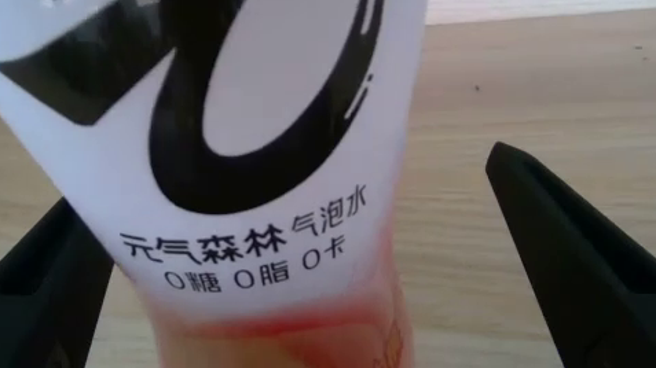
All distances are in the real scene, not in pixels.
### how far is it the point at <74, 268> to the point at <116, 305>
11.6cm

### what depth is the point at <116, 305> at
18.2cm

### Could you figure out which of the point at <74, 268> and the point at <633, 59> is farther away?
the point at <633, 59>

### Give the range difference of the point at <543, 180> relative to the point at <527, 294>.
-6.8cm

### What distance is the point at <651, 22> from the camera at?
34.1cm

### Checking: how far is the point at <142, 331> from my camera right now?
17.2cm

